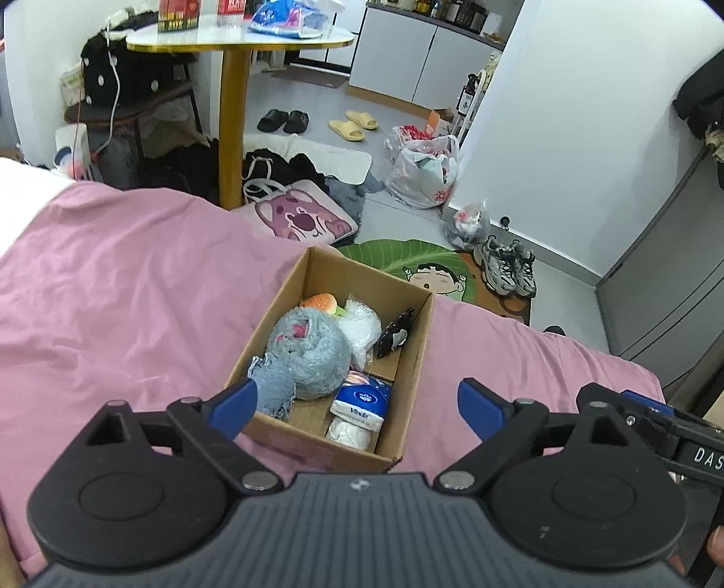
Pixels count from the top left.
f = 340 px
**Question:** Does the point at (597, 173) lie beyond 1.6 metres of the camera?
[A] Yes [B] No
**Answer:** [B]

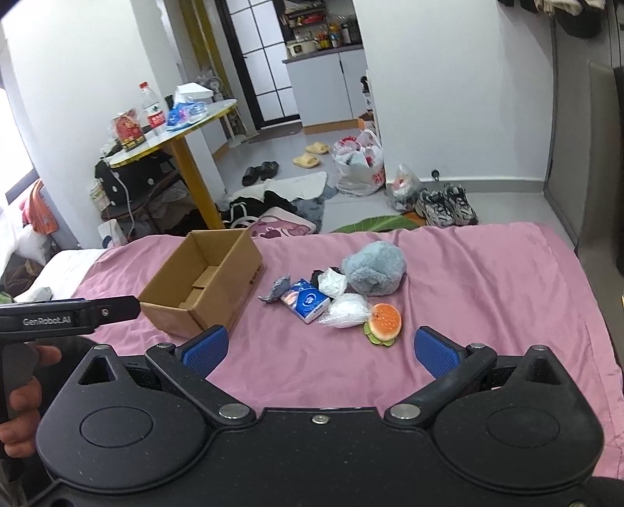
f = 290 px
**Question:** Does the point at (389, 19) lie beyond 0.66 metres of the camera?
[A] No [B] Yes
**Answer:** [B]

